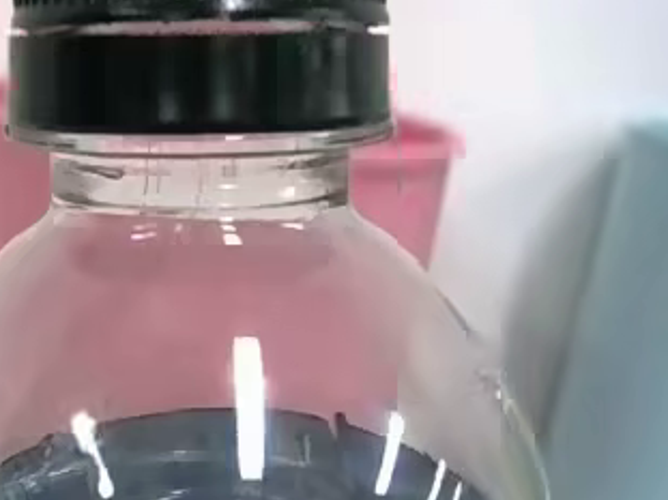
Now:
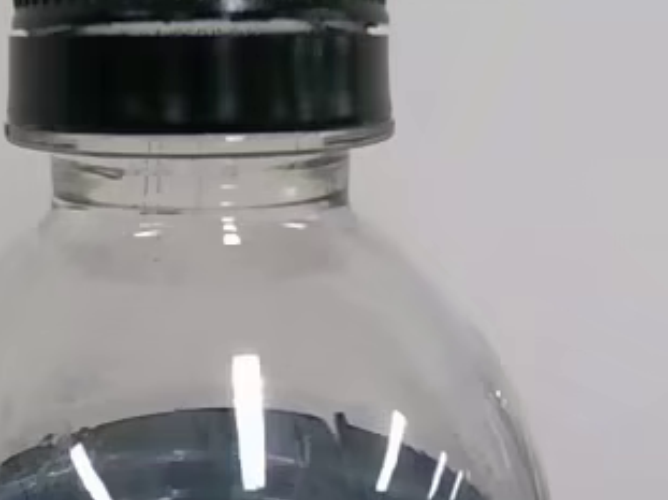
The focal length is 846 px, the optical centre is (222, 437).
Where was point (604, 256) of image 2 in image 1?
out of view
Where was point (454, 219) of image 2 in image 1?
out of view
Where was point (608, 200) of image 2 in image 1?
out of view
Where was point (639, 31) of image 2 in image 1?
out of view
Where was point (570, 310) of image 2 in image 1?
out of view
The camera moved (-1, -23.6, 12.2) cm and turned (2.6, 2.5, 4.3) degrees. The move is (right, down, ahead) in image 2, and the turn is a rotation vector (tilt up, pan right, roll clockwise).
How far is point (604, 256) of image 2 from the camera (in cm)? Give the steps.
In image 1: out of view, so can't triangulate
Depth ≈ 21.5 cm
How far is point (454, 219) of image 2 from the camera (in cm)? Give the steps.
In image 1: out of view, so can't triangulate
Depth ≈ 20.3 cm
